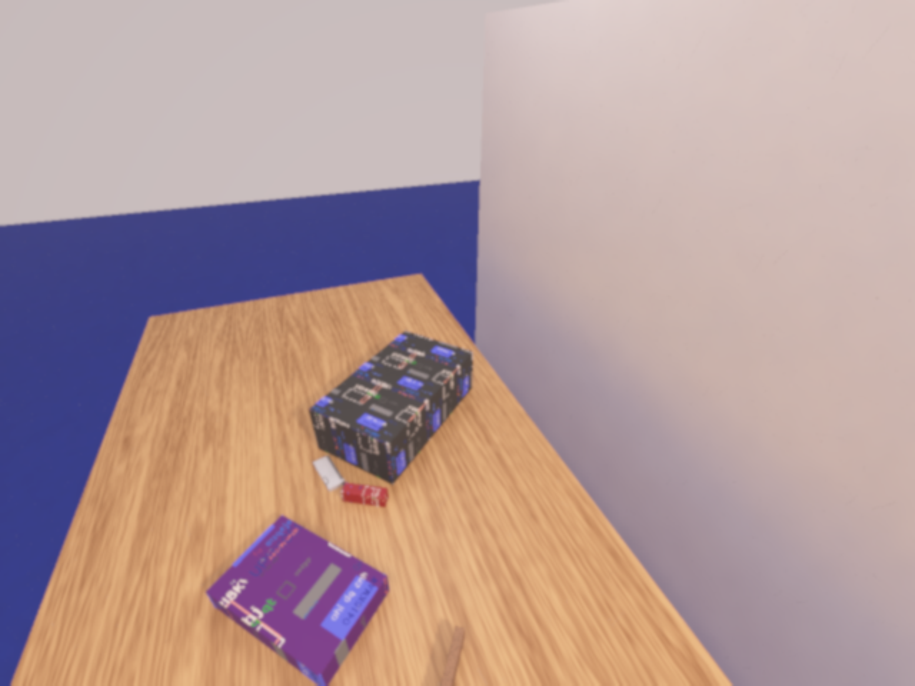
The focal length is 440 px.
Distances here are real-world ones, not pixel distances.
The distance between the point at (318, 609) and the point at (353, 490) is 14.3 centimeters.
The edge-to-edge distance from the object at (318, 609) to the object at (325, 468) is 6.4 centimeters.
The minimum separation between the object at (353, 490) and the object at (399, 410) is 1.8 centimeters.
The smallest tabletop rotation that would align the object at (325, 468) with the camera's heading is 36 deg.
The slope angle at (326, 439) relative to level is 90 deg.
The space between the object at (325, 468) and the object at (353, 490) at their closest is 1.2 centimeters.
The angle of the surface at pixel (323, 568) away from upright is 90 deg.
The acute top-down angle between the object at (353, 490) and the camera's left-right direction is 9 deg.
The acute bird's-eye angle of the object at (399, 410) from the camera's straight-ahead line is 29 deg.
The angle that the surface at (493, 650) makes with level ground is 0 deg.
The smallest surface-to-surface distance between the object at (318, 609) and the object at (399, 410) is 11.1 centimeters.
